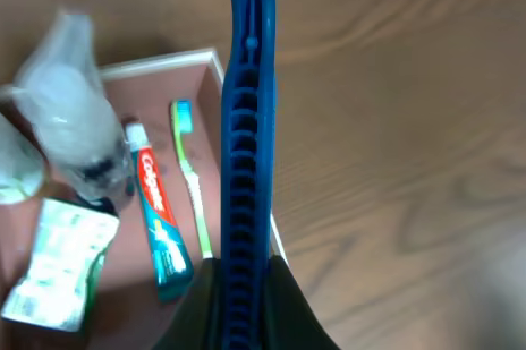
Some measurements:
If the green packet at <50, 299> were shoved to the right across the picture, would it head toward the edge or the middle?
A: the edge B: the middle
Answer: B
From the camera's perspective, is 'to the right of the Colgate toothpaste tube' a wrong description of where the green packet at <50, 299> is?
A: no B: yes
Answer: B
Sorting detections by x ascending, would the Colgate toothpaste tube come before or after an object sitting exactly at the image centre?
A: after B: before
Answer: B
